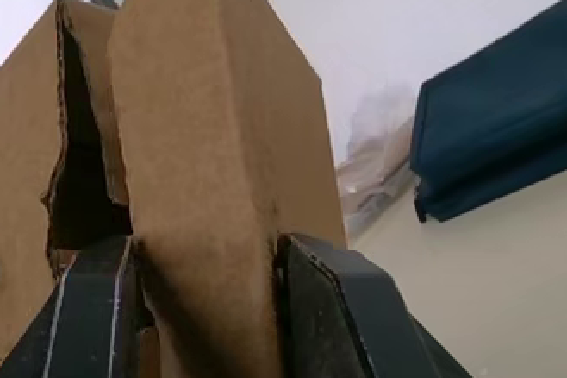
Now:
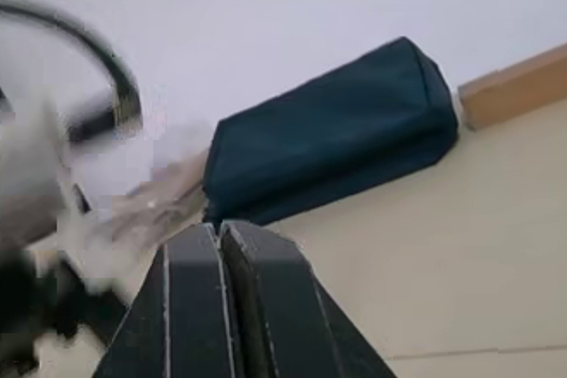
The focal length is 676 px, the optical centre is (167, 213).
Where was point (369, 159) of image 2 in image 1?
out of view
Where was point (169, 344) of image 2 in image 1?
on the gripper
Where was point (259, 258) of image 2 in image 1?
on the gripper
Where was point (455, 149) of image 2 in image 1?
out of view
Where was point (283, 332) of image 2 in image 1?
on the gripper
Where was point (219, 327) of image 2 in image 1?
on the gripper
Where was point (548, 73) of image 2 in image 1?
out of view
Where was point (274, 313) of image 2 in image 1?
on the gripper
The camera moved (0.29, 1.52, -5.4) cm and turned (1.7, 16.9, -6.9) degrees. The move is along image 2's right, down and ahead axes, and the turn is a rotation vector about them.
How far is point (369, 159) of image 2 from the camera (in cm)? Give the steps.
Same point in image 1: out of view, so can't triangulate
Estimated depth: about 56.4 cm
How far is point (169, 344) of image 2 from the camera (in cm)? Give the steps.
Same point in image 1: it moves with the camera, so can't triangulate
Estimated depth: about 6.7 cm
